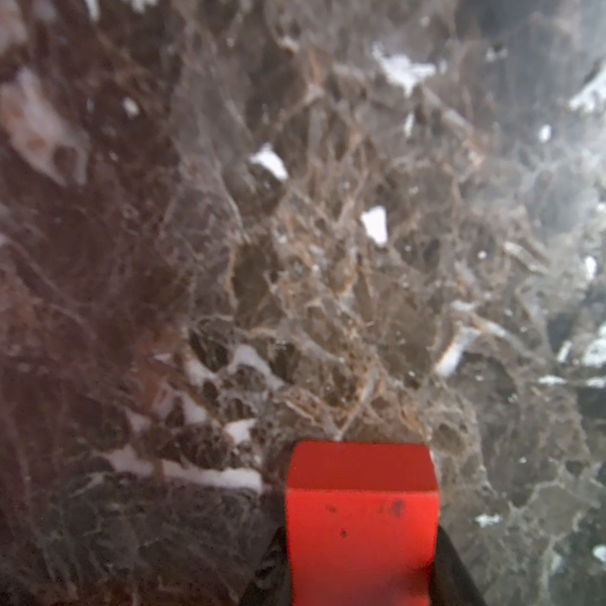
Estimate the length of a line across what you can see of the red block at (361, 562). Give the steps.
Real span: about 2.9 cm
Edges: (290, 562), (432, 562)
Span in pixels = 432 - 290 = 142 px
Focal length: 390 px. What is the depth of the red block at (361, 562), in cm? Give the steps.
Distance = focal length * real span / span in pixels = 390 * 2.9 / 142 = 8.0 cm
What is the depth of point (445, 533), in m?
0.087
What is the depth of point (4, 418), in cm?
8.9
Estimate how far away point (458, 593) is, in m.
0.071
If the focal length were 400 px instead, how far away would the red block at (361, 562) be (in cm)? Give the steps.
Distance = focal length * real span / span in pixels = 400 * 2.9 / 142 = 8.2 cm
